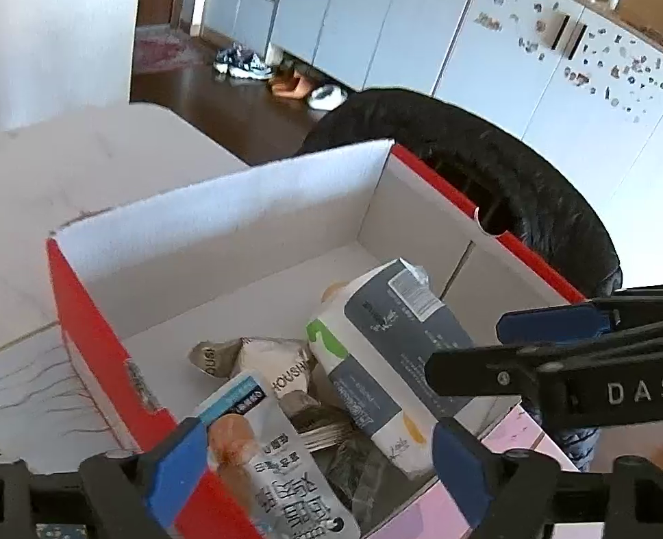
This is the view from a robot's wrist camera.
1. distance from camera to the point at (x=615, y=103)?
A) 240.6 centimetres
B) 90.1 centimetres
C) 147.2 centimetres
C)
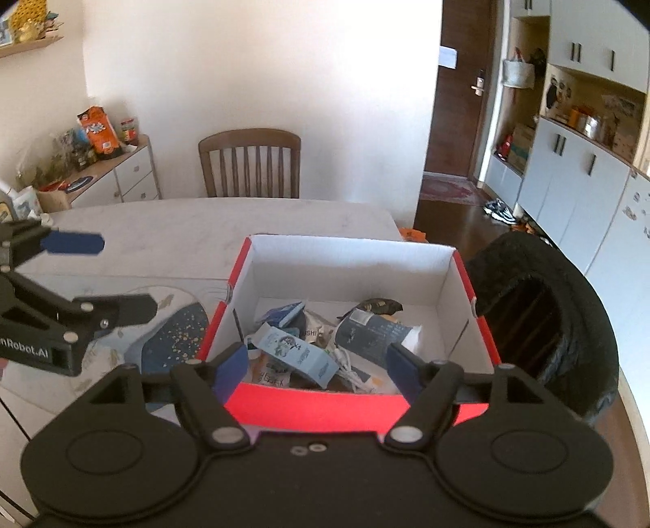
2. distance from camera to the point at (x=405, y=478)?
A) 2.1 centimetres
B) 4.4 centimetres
B)
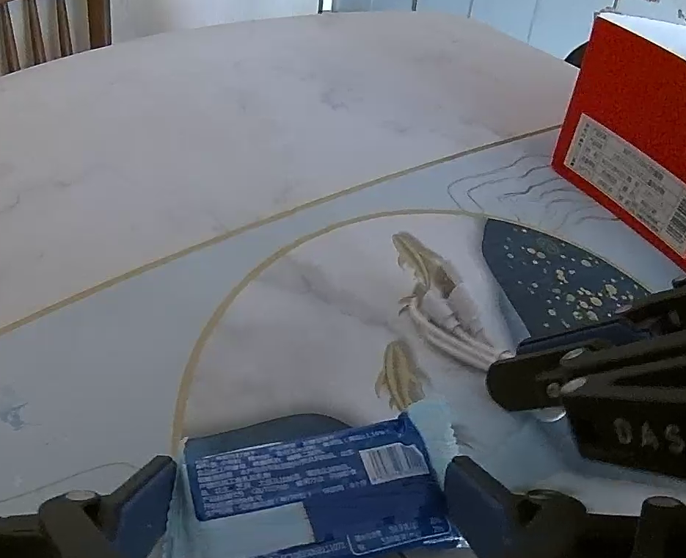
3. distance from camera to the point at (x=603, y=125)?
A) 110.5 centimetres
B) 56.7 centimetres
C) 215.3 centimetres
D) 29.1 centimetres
D)
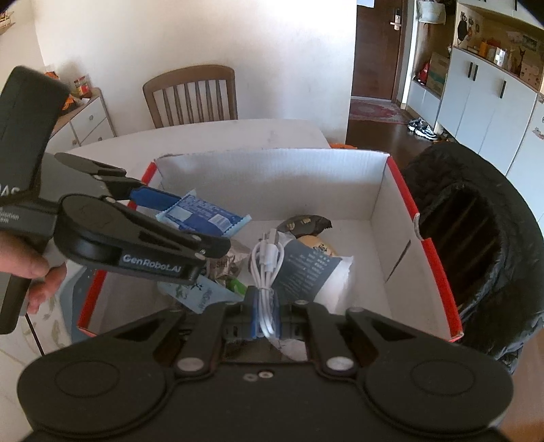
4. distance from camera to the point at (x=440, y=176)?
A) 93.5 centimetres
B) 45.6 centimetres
B)
